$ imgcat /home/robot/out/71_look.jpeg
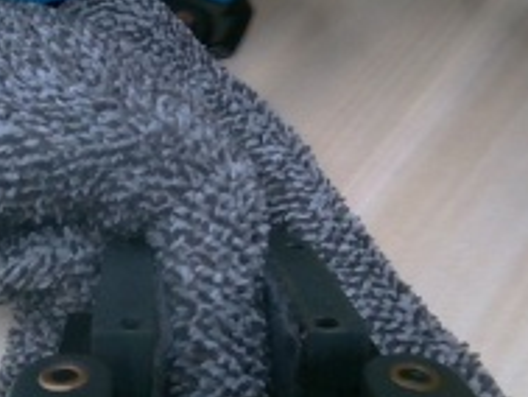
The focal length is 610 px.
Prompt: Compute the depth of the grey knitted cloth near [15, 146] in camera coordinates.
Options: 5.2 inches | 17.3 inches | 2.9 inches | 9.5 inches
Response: 2.9 inches

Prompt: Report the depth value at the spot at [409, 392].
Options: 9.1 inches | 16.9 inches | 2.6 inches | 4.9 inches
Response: 2.6 inches

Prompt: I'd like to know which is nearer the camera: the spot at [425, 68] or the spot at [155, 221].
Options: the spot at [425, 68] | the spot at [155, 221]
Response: the spot at [155, 221]

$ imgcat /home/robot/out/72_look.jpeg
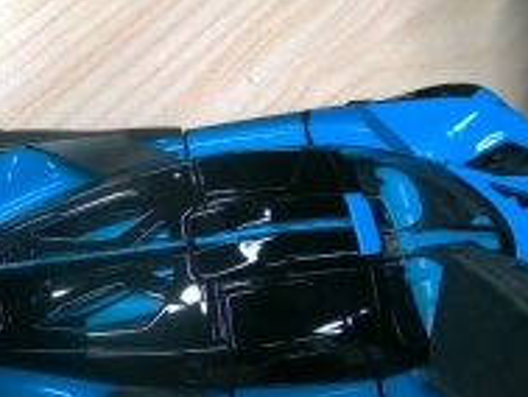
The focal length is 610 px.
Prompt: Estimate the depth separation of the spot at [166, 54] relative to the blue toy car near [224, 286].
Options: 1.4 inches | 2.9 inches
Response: 2.9 inches

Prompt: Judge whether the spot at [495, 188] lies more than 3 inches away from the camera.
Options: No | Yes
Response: Yes

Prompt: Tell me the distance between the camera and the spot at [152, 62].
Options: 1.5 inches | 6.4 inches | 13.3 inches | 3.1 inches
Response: 6.4 inches

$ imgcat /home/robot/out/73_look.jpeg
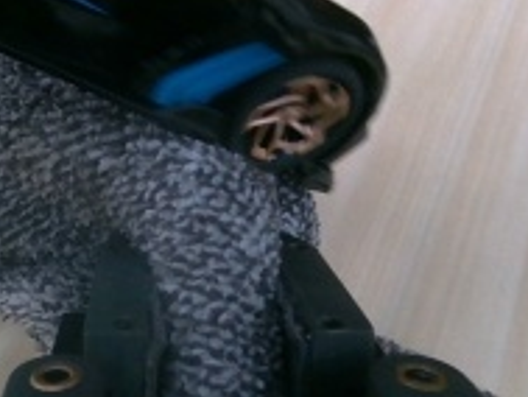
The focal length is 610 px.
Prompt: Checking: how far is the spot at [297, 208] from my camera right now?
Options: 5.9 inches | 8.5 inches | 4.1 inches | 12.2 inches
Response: 4.1 inches

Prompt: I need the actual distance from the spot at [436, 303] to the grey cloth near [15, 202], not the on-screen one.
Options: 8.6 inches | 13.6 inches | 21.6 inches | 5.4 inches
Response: 5.4 inches

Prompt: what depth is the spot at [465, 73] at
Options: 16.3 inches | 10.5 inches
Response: 10.5 inches

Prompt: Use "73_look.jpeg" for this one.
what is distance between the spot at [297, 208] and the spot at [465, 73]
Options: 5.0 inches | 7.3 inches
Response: 7.3 inches

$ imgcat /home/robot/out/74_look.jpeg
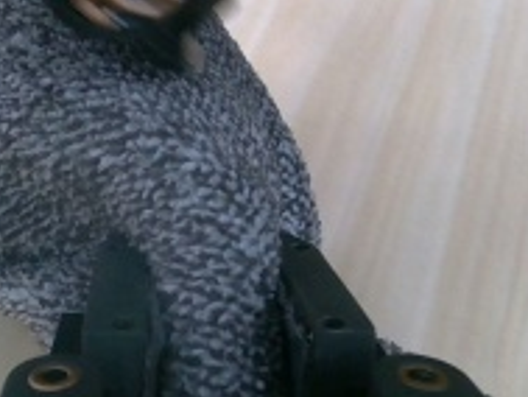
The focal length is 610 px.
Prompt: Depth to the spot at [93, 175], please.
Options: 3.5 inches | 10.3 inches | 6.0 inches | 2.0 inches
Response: 3.5 inches

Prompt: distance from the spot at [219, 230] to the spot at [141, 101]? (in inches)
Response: 0.9 inches

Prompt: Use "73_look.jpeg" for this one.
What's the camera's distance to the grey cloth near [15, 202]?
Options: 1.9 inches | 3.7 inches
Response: 3.7 inches

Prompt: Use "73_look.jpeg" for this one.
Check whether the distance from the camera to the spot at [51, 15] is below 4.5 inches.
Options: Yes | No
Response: Yes

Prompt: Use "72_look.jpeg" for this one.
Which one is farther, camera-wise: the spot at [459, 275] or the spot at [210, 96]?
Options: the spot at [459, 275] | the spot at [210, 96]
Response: the spot at [210, 96]

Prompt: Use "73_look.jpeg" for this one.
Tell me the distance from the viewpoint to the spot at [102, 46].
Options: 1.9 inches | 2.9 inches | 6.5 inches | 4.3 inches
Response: 2.9 inches

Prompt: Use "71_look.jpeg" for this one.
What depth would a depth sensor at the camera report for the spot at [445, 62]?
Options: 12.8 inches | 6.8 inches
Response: 6.8 inches

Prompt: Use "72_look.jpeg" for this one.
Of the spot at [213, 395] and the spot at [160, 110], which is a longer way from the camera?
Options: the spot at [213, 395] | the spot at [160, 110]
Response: the spot at [160, 110]

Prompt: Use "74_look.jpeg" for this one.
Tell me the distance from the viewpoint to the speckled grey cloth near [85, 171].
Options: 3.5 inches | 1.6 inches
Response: 3.5 inches

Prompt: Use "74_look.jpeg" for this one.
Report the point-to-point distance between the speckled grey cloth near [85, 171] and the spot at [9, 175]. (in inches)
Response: 0.5 inches

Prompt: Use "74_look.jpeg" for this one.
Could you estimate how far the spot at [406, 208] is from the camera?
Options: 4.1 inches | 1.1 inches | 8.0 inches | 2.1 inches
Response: 8.0 inches

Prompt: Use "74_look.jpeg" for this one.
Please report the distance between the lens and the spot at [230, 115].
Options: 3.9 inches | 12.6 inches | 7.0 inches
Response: 3.9 inches

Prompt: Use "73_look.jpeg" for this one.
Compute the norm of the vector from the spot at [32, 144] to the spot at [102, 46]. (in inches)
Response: 1.0 inches

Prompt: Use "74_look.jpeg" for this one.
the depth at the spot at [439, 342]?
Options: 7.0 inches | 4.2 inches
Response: 7.0 inches

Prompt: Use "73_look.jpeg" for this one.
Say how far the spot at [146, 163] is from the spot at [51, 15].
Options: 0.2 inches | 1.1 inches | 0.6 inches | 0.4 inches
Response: 1.1 inches

